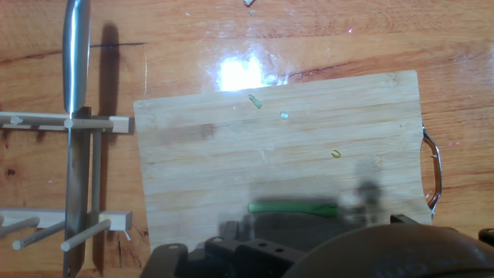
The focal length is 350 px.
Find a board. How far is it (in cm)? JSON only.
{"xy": [230, 157], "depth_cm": 41.0}
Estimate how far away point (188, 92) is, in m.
0.42
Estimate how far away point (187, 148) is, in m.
0.41
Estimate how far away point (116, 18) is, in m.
0.42
